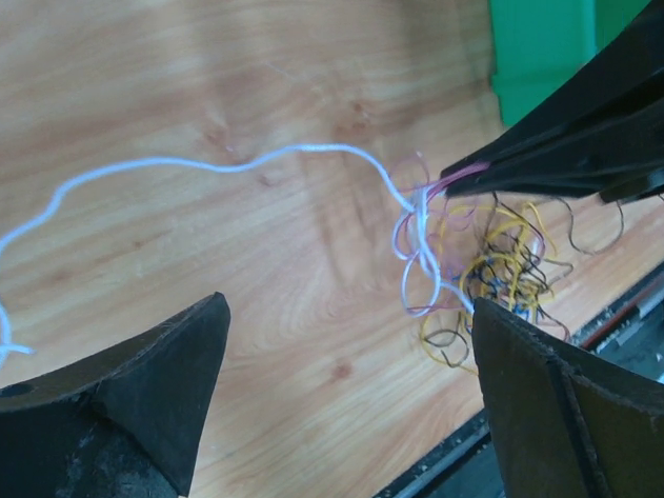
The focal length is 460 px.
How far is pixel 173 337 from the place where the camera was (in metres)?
0.10

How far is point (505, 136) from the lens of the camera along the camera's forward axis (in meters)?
0.22

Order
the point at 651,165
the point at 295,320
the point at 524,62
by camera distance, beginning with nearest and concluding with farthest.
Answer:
the point at 651,165 < the point at 295,320 < the point at 524,62

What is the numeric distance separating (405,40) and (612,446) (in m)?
0.28

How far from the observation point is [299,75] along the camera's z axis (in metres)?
0.27

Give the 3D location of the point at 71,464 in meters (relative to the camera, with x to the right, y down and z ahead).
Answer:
(-0.038, 0.031, 0.067)

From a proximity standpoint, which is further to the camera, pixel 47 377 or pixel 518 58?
pixel 518 58

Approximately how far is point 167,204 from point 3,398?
181mm

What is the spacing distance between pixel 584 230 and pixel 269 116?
336 millimetres

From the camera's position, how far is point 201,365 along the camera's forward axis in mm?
124

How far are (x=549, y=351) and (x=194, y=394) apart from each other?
8.7 cm

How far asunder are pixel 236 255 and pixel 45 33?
136 mm

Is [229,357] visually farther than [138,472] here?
Yes

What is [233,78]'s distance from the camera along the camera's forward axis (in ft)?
0.81

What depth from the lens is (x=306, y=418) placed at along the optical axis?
1.014 ft

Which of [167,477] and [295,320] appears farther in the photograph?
[295,320]

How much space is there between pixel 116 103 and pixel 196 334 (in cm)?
15.5

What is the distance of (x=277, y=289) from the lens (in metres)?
0.28

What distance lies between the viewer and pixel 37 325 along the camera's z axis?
223mm

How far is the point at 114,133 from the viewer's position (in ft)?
0.74

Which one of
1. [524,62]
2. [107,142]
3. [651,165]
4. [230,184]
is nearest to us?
[651,165]

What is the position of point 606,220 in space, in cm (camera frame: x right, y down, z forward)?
(28.0, -2.9, 45.0)

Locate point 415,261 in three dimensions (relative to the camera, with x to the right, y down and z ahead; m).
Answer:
(0.061, 0.009, 0.332)
